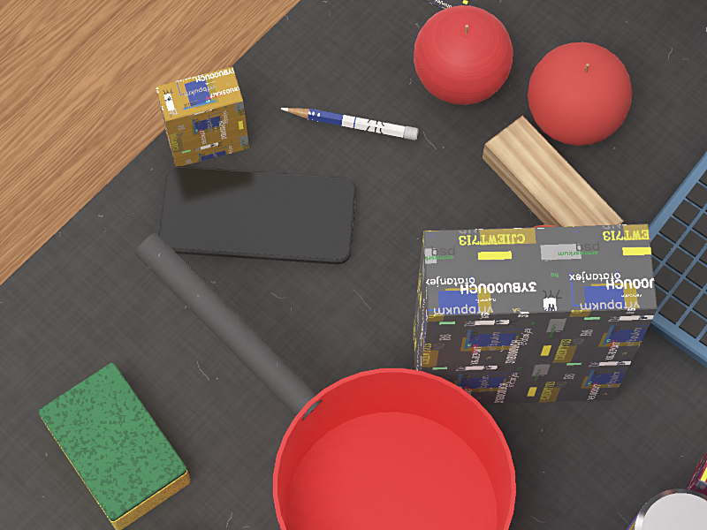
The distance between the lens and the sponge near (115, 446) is 1.23 meters.
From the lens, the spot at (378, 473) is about 1.26 meters away.
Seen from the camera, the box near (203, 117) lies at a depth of 1.29 meters.
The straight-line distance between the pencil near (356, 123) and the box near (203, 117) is 0.14 meters.
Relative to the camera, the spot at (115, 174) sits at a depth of 2.07 meters.
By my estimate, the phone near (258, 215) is 1.33 meters from the camera.
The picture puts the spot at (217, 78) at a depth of 1.29 meters.
